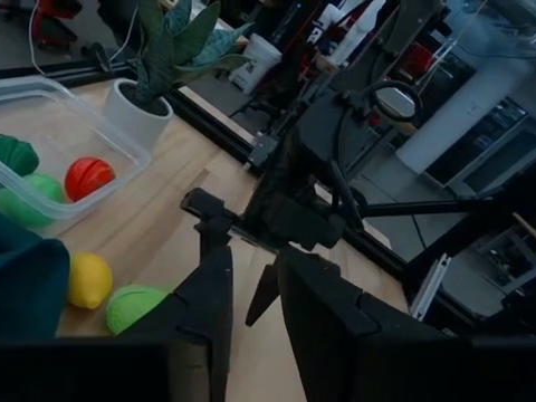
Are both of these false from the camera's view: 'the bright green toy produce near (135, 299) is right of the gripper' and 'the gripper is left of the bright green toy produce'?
yes
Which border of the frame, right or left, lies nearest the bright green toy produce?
left
